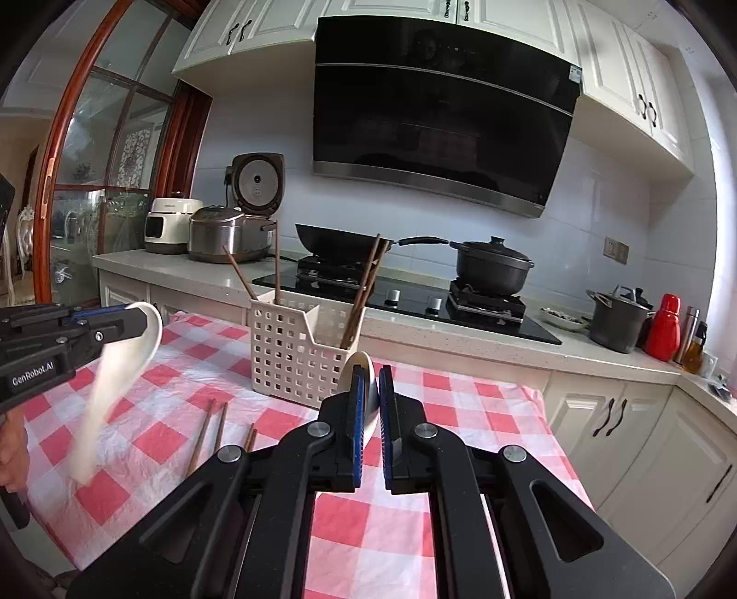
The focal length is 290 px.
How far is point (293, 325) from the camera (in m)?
0.36
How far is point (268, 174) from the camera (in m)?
1.00
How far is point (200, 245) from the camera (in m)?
0.81
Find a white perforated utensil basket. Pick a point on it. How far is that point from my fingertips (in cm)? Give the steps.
Where the fingertips would meet: pixel (372, 383), depth ~ 12.9 cm
White perforated utensil basket: pixel (298, 361), depth ~ 37.3 cm
Forward = object depth - fingertip depth = 37.3 - 12.9 = 24.4 cm
Right of the fingertips ~ -9.9 cm
Down from the fingertips ~ 3.9 cm
Distance = sqrt(forward**2 + right**2 + down**2) = sqrt(24.4**2 + (-9.9)**2 + 3.9**2) = 26.6 cm
